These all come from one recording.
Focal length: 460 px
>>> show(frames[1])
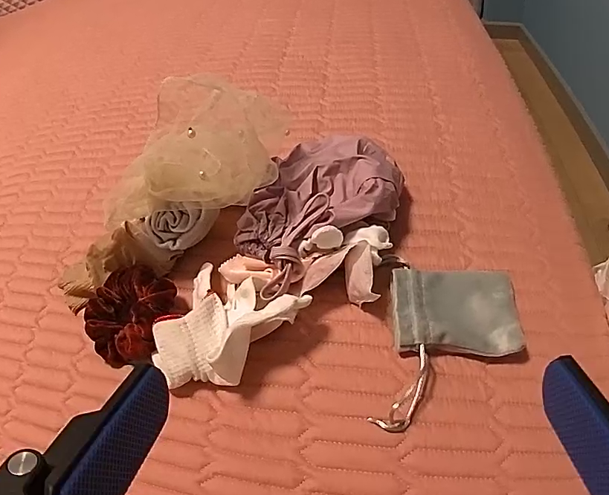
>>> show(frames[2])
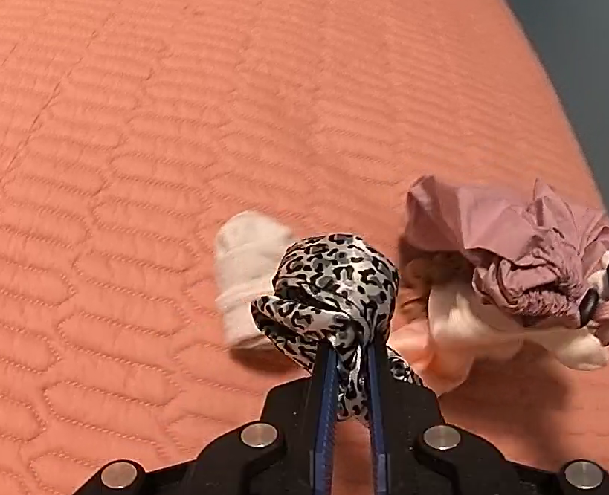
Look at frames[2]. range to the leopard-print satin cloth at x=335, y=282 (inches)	5.0
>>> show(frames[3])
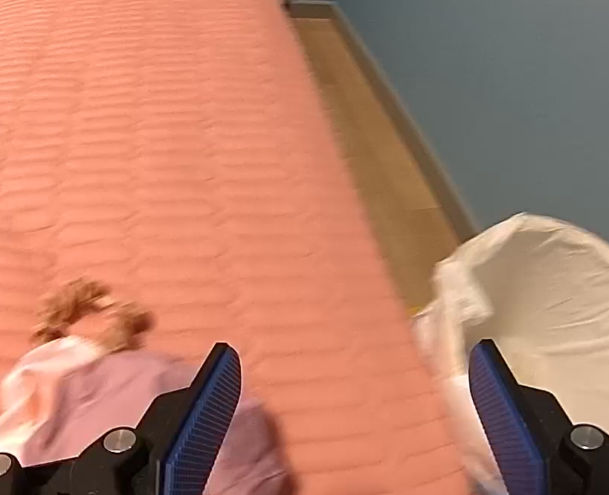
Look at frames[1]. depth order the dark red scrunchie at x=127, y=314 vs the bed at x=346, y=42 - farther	bed
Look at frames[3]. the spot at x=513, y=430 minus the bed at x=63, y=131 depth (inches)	-11.2
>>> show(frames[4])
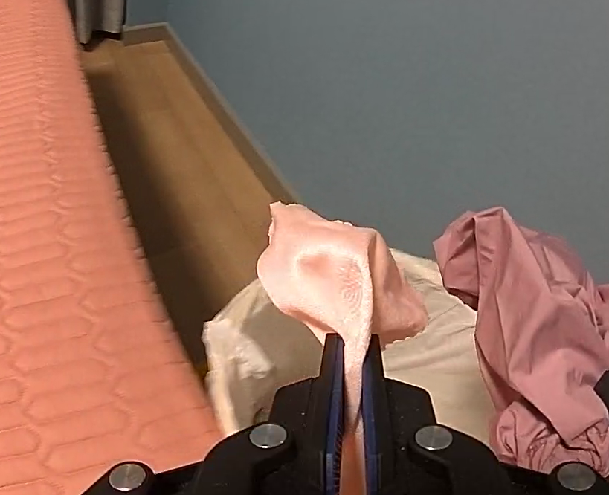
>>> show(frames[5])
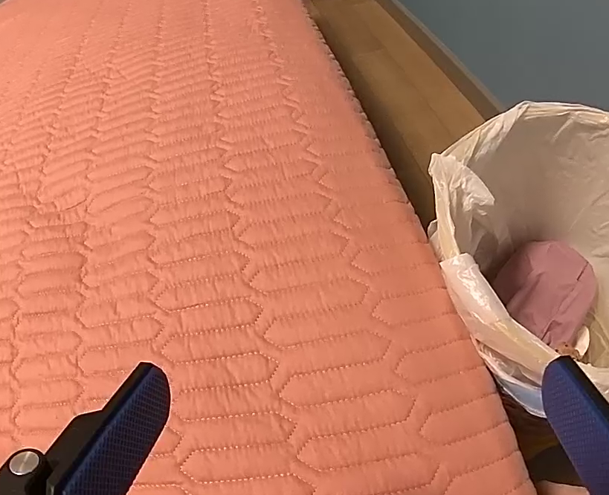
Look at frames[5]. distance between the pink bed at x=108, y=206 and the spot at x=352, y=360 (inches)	9.4
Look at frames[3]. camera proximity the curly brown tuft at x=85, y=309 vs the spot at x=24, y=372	spot at x=24, y=372
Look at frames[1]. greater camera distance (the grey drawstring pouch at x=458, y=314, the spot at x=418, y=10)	spot at x=418, y=10
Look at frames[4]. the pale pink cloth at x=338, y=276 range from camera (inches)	4.6
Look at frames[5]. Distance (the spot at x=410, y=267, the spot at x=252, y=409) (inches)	5.2
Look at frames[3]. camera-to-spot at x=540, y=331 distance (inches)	17.4
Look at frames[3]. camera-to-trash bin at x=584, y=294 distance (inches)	15.3
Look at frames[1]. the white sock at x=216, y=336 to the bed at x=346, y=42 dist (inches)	19.4
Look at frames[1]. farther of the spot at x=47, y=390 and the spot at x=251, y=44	spot at x=251, y=44
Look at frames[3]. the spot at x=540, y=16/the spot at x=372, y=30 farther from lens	spot at x=372, y=30
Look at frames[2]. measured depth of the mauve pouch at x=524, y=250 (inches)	6.2
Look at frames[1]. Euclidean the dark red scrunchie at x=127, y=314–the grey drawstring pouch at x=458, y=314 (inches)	9.9
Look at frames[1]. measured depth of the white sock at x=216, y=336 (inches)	12.2
